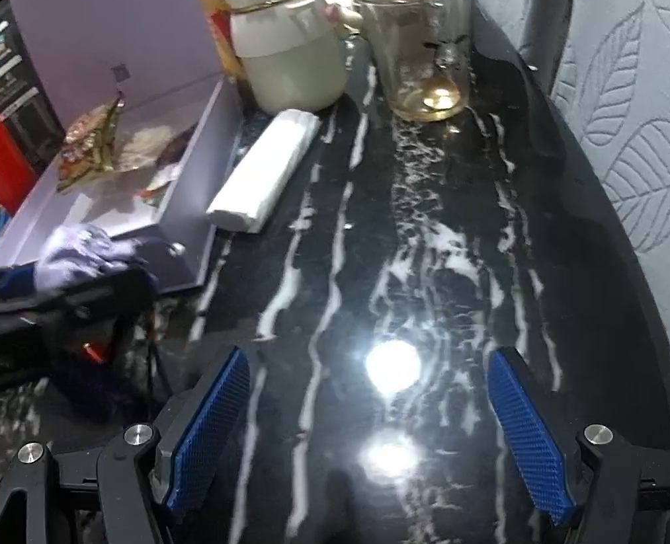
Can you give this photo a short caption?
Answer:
Gripper over a glossy black veined countertop
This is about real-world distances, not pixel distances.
How far is pixel (575, 339) located from pixel (238, 496)?
Answer:
~181 mm
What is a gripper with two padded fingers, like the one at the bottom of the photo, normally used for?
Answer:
It is normally used for grasping and picking up objects.
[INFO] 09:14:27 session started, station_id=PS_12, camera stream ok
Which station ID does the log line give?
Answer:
The log line gives the station ID as PS_12.
the depth at the point seen at (80, 253)?
Answer:
~157 mm
Which of the two, pixel (559, 108) or pixel (238, 496), is further from the camera?
Answer:
pixel (559, 108)
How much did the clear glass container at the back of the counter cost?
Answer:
I can't tell its price from the photo.
Estimate how far the point seen at (80, 253) lies from pixel (559, 108) in the physical scene.
Answer:
~402 mm
